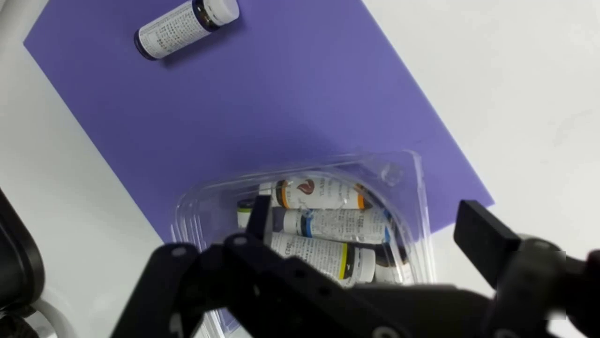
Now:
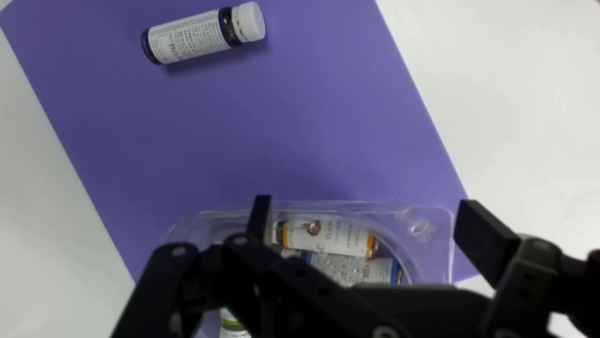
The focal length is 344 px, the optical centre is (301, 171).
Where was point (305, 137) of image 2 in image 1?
[292, 105]
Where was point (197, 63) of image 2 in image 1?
[187, 53]
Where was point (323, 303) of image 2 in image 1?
on the gripper
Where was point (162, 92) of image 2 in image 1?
[163, 85]
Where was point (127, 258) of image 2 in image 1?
[162, 237]
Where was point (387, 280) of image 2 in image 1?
[381, 228]
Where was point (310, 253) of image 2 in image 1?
[309, 212]
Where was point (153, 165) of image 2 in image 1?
[168, 152]
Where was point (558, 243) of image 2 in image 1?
[550, 171]
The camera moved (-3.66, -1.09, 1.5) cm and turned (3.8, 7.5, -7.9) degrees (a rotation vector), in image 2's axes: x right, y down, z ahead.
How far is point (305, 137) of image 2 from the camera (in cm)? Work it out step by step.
Same point in image 1: (292, 105)
Lens distortion: small
Corrected for the turn = (292, 105) rotated by (-3.8, -7.5, 7.9) degrees = (255, 124)
Shift in x = 255 − 305 = -50 px
Pixels from centre = 255 − 301 = -46 px
Depth = (focal length × move right − pixels from centre × move ahead) ÷ shift = (344 × (-3.66) − (-46) × 1.5) ÷ (-50) = (-1259.04 − (-69)) ÷ (-50) = -1190.04 ÷ (-50) = 23.8 cm
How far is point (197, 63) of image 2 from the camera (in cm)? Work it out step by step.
Same point in image 1: (187, 53)
Lens distortion: small
Corrected for the turn = (187, 53) rotated by (-3.8, -7.5, 7.9) degrees = (155, 55)
Shift in x = 155 − 197 = -42 px
Pixels from centre = 155 − 301 = -146 px
Depth = (focal length × move right − pixels from centre × move ahead) ÷ shift = (344 × (-3.66) − (-146) × 1.5) ÷ (-42) = (-1259.04 − (-219)) ÷ (-42) = -1040.04 ÷ (-42) = 24.8 cm
